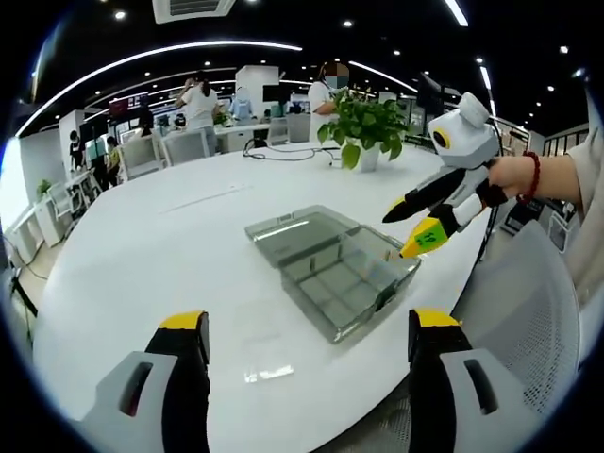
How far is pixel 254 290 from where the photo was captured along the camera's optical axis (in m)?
0.253

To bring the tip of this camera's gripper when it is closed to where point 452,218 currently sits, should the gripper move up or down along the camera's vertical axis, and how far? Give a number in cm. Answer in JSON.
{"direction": "up", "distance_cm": 6.5}

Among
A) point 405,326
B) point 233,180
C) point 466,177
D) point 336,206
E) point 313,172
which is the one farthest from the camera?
point 313,172

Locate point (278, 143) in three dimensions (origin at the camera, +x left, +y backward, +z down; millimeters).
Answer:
(399, -2646, -1158)

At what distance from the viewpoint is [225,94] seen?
4662 mm

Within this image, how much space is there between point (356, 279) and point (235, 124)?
11.525ft

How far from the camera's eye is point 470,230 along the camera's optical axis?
389 mm

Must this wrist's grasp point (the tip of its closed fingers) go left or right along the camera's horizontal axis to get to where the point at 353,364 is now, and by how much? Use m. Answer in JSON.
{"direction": "right", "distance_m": 0.045}

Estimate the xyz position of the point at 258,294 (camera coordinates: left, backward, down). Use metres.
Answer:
(0.065, -0.247, 0.092)

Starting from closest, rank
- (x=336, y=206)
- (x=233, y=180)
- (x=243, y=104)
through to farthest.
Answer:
(x=336, y=206)
(x=233, y=180)
(x=243, y=104)

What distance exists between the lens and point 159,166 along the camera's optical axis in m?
1.478

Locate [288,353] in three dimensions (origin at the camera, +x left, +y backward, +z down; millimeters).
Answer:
(20, -179, 136)

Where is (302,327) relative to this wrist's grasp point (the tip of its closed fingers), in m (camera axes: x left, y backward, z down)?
(0.009, -0.092, 0.060)

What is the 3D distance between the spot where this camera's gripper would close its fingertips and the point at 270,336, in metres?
0.113

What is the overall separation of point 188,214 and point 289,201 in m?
0.256

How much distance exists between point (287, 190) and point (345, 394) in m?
0.496

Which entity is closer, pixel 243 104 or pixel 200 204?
pixel 200 204

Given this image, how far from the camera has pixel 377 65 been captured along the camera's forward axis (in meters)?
3.795

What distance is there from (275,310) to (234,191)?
0.410 meters

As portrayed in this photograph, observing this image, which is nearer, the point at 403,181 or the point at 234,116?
the point at 403,181

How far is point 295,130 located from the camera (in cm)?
225.2

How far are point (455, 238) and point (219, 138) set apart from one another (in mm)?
3157

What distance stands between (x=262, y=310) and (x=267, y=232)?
0.134 meters

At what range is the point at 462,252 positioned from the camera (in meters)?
0.319

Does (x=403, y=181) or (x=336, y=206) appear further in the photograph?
(x=403, y=181)

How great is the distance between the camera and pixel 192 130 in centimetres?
138.6

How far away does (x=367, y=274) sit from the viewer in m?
0.281
